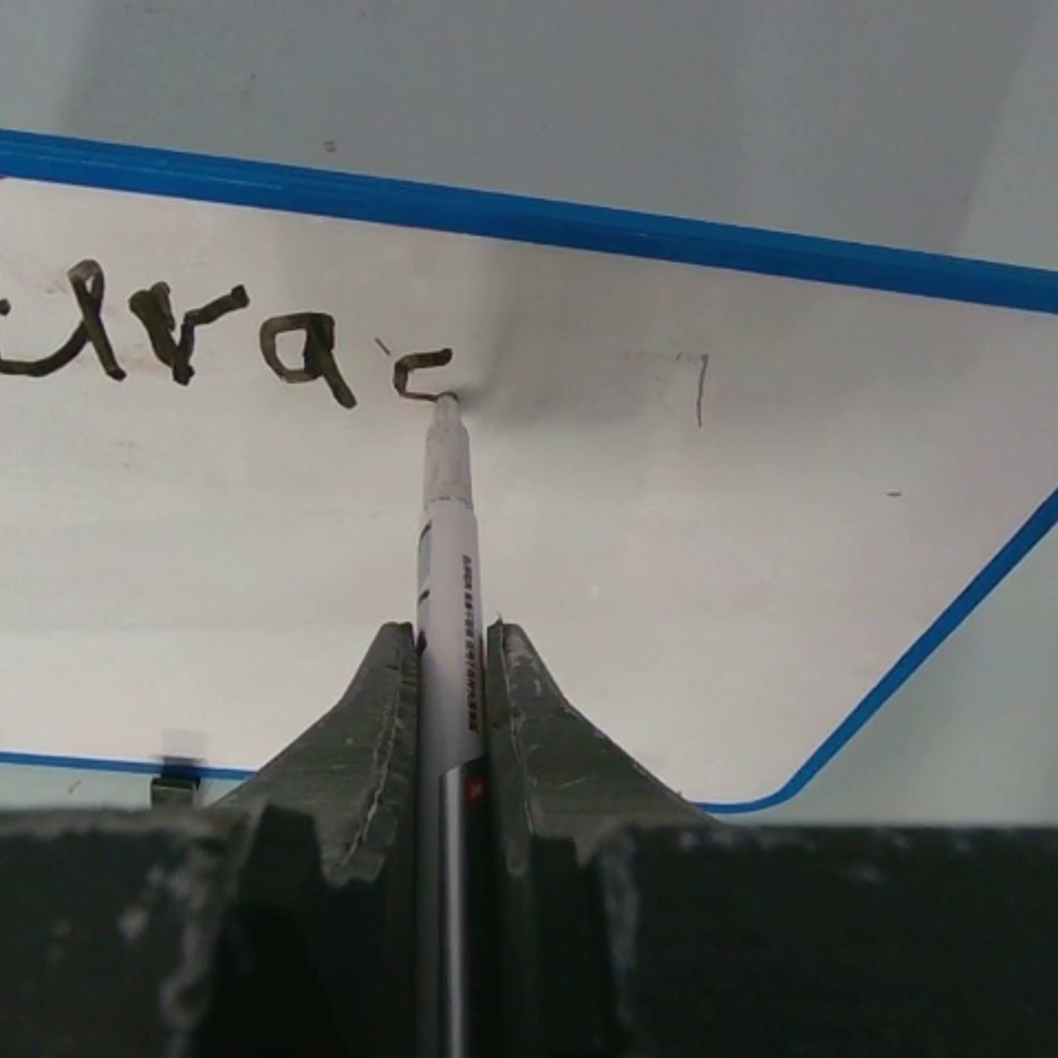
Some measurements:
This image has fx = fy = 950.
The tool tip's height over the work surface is 176 mm.
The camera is 325 mm above the work surface.
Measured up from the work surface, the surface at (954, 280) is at 178 mm.
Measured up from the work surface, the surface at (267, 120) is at 0 mm.
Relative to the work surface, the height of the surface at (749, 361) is 159 mm.
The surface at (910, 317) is 171 mm above the work surface.
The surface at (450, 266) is 169 mm above the work surface.
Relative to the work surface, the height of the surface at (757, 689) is 82 mm.
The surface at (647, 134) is 0 mm above the work surface.
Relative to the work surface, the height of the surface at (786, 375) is 158 mm.
